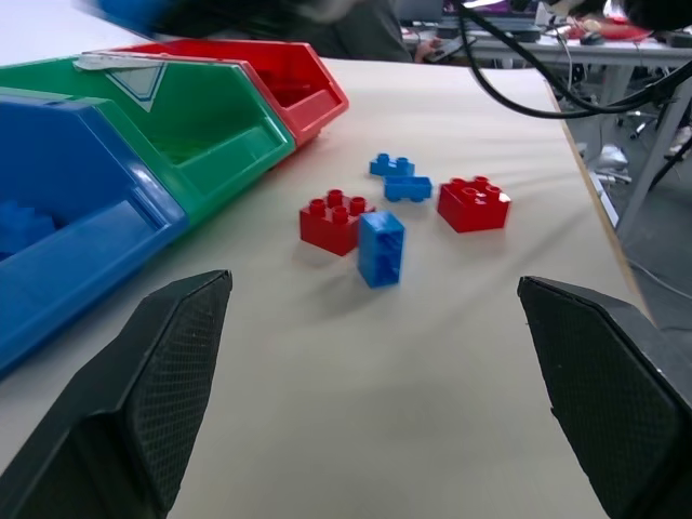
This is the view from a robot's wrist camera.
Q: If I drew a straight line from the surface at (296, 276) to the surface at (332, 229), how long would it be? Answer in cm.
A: 3.5
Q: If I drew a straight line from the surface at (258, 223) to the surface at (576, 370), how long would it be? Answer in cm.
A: 22.9
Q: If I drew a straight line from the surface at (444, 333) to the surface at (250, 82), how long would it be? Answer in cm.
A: 22.8
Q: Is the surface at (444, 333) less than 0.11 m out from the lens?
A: Nope.
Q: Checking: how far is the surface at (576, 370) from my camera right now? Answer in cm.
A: 7.7
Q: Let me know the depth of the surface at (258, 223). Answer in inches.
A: 11.0
